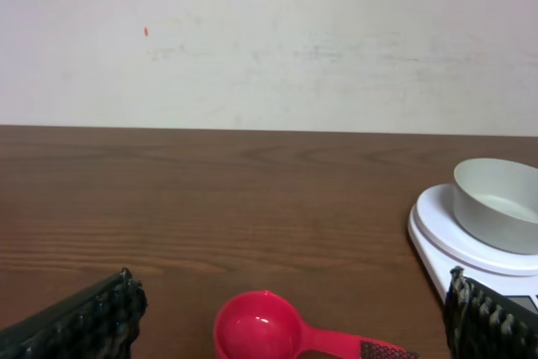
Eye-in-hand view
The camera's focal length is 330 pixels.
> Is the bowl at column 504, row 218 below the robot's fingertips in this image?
no
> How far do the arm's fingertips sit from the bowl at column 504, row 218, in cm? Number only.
25.5
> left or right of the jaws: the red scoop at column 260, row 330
left
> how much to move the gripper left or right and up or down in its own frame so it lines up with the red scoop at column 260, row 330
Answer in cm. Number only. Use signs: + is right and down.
[-2.9, 14.5]
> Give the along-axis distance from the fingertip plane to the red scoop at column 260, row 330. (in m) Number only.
0.104
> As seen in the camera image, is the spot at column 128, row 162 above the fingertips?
yes
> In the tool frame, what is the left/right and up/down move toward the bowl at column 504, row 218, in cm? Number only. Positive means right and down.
[17.8, 8.0]
